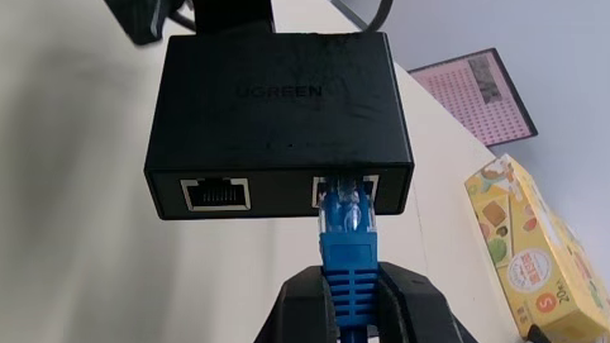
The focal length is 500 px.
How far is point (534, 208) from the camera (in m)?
0.508
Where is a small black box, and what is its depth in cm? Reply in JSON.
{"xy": [262, 115], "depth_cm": 12.4}
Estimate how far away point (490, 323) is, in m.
0.431
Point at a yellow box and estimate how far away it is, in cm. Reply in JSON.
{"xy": [554, 291], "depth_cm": 45.4}
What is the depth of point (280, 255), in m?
0.277
